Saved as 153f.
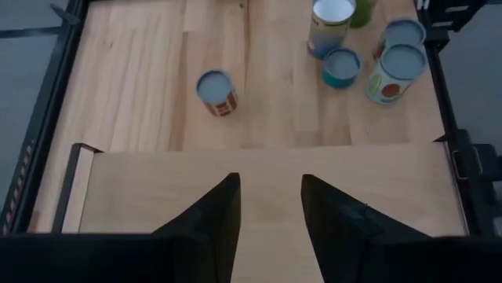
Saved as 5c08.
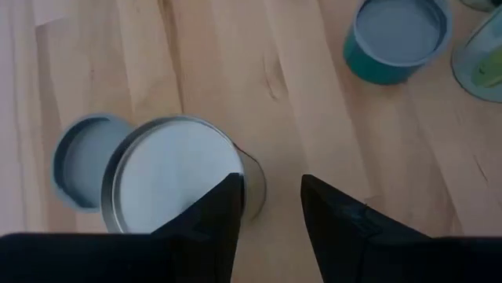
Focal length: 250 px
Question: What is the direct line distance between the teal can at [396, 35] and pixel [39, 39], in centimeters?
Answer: 33.1 cm

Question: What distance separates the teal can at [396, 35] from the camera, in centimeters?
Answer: 17.7 cm

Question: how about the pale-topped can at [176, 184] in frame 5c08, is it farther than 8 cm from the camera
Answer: Yep

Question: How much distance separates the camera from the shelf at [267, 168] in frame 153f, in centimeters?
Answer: 28.3 cm

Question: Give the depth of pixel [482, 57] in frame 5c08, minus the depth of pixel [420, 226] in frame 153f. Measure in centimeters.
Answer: -8.1 cm

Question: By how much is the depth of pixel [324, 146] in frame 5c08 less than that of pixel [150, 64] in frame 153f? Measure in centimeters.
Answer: 33.0 cm

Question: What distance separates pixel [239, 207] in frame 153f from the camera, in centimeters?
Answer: 9.6 cm

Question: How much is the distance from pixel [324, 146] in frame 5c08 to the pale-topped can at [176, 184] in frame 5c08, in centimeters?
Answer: 12.8 cm

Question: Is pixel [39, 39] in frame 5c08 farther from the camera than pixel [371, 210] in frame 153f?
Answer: Yep

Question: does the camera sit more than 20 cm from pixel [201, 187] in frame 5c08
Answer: Nope

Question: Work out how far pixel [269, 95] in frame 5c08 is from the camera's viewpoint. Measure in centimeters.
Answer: 21.3 cm

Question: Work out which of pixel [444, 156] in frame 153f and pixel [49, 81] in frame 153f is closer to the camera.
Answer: Pixel [444, 156] in frame 153f

